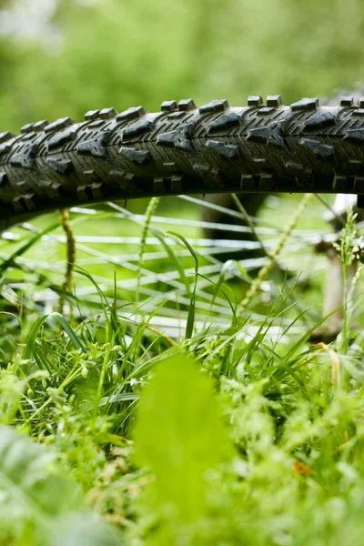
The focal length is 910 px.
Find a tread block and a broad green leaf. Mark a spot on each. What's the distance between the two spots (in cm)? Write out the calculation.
Tread block: at (268, 136), depth: about 58.5 cm
Broad green leaf: at (180, 437), depth: about 34.9 cm
Difference in the image plane: about 16.1 cm
Depth difference = 58.5 - 34.9 = 23.6 cm
Straight-line distance = sqrt(difference in the image plane^2 + depth difference^2) = sqrt(16.1^2 + 23.6^2) = 28.6 cm
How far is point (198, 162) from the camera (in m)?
0.614
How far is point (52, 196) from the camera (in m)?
0.687
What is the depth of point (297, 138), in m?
0.578
